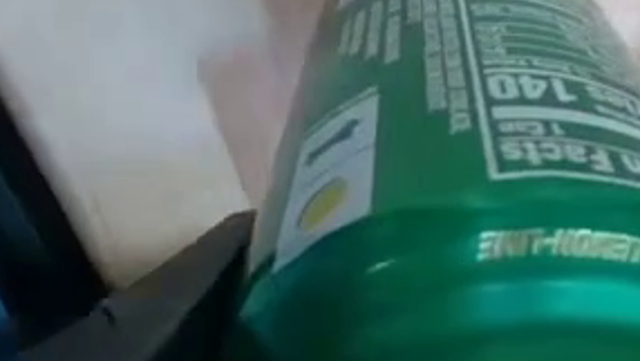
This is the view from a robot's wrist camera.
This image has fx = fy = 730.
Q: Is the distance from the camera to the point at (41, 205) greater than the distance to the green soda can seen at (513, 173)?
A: Yes
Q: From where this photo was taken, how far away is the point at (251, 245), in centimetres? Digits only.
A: 9.0
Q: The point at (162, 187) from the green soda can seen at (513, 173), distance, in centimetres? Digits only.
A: 14.8
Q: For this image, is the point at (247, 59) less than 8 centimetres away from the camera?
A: No
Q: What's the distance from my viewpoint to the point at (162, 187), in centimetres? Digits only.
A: 20.2
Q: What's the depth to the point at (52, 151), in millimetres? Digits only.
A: 199
